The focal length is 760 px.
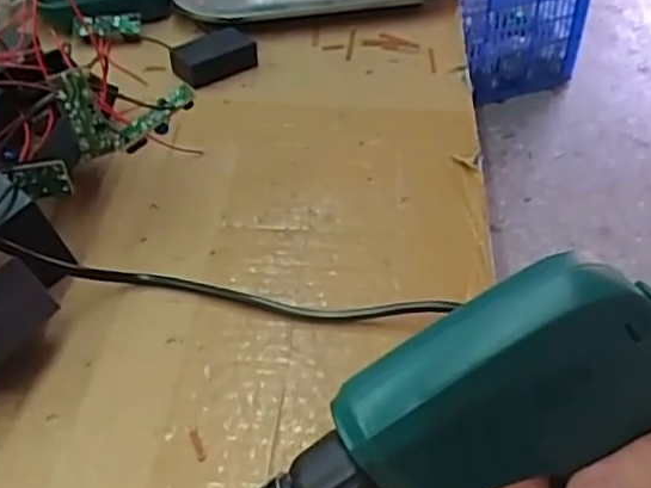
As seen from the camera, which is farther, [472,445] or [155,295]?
[155,295]

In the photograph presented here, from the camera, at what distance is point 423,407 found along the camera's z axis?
186 mm

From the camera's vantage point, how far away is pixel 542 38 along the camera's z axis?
6.534 ft

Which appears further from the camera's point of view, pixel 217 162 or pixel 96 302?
pixel 217 162

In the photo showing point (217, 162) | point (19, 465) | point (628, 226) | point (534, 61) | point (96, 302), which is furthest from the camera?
point (534, 61)

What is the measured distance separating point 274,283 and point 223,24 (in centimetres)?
23.8

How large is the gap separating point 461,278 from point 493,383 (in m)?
0.17

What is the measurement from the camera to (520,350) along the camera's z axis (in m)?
0.18

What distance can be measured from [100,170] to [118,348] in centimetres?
12.4

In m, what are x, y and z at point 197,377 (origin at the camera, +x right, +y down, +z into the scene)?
(-0.051, 0.053, 0.308)

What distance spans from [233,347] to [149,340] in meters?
0.04

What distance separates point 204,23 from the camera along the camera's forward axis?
50.8 centimetres

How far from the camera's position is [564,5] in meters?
1.95

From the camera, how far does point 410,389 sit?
18.8 centimetres

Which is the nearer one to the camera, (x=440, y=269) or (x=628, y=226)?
(x=440, y=269)

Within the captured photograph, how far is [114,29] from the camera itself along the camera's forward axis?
511 millimetres

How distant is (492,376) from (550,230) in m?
1.51

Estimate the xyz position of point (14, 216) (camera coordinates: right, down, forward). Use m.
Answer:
(-0.127, -0.012, 0.313)

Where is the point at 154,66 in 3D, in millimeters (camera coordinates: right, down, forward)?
(-112, -117, 492)

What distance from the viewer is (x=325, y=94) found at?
46.3 cm

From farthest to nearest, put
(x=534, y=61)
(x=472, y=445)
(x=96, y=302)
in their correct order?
(x=534, y=61), (x=96, y=302), (x=472, y=445)

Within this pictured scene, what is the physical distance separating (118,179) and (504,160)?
1.52 metres

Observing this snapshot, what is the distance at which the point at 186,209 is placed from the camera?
0.38m
